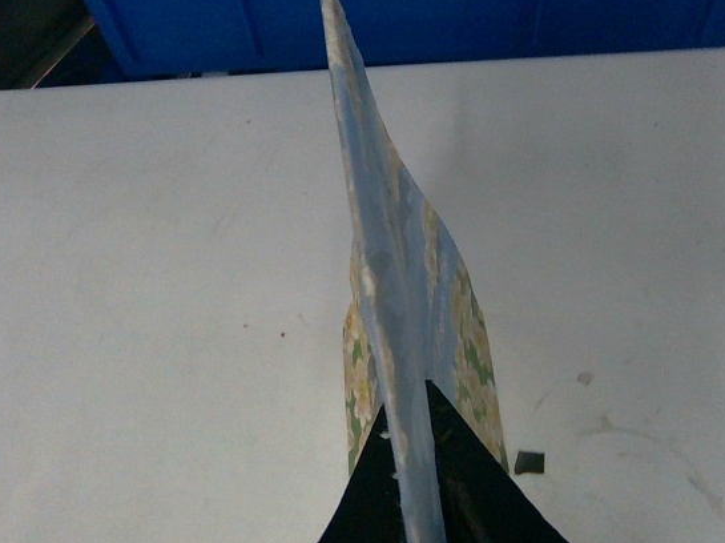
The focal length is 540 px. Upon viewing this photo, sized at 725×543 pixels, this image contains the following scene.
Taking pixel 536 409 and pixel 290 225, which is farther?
pixel 290 225

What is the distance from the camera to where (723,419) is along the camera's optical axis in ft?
0.687

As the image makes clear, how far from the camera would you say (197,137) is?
1.069ft

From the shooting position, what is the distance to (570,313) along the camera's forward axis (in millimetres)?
239

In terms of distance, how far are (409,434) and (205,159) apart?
0.273 m

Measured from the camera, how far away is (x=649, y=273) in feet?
0.800

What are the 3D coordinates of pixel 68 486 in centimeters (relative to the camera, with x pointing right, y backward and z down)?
(-13.0, -23.5, 9.5)

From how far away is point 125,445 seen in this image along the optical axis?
0.786 feet

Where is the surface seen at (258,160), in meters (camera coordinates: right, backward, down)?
(-0.060, -0.309, -0.064)

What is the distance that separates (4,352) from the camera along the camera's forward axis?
27.6cm

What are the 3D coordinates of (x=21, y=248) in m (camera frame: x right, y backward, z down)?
(-0.197, -0.310, -0.013)

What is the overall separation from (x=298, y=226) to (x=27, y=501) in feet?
0.579

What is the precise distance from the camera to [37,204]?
12.77 inches

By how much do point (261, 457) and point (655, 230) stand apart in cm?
20.8

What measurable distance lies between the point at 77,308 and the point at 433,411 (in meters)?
0.255

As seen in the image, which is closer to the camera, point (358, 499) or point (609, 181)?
point (358, 499)

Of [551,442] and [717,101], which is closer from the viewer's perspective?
[551,442]

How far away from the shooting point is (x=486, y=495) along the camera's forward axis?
0.228ft

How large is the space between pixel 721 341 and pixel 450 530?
206 mm

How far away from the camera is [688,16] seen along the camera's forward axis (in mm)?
353

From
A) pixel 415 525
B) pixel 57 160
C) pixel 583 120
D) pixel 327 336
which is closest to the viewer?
pixel 415 525

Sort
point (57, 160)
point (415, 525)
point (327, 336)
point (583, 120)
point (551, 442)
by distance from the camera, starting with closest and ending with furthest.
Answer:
point (415, 525), point (551, 442), point (327, 336), point (583, 120), point (57, 160)

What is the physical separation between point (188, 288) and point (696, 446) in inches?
9.35
